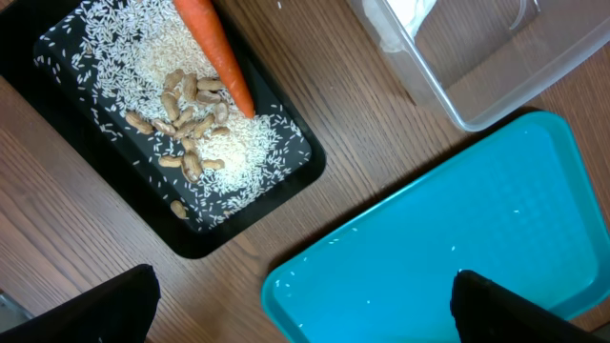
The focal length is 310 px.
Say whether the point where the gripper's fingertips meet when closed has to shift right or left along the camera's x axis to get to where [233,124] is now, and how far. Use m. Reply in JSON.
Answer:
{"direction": "left", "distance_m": 0.075}

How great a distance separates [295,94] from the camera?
0.327 metres

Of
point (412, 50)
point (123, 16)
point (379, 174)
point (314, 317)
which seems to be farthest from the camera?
point (314, 317)

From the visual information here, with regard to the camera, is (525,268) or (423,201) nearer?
(423,201)

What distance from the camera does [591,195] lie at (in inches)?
15.13

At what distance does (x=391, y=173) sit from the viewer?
36.1 centimetres

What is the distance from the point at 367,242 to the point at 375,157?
0.349 ft

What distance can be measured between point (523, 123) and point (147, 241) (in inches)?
18.01

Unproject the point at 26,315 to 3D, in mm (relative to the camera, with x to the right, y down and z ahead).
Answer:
(-334, 172, 366)

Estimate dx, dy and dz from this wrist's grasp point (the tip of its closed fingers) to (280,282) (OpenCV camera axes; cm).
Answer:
(-3.1, 10.4, 29.0)

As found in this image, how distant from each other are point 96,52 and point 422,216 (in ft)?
1.289

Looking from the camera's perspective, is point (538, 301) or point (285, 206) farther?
point (538, 301)

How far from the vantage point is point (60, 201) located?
1.094 feet

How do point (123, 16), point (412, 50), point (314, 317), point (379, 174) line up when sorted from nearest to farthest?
1. point (412, 50)
2. point (123, 16)
3. point (379, 174)
4. point (314, 317)

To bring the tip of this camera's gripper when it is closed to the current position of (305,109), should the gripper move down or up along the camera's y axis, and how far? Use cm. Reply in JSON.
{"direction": "up", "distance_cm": 10.1}

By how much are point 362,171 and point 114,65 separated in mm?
279

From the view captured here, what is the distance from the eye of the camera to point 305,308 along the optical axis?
400mm

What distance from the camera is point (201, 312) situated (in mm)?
389

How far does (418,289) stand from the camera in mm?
407

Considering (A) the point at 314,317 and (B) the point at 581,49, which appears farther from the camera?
(A) the point at 314,317

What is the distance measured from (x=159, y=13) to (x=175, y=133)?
0.115 m

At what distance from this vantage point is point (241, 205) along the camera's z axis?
0.352 m

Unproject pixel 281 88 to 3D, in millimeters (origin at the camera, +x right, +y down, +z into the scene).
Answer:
(-25, -87, 322)

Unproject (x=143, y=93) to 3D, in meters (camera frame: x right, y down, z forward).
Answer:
(-0.163, -0.079, 0.309)

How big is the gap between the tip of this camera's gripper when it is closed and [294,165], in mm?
254

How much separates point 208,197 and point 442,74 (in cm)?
29.0

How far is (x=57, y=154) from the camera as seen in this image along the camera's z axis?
1.050ft
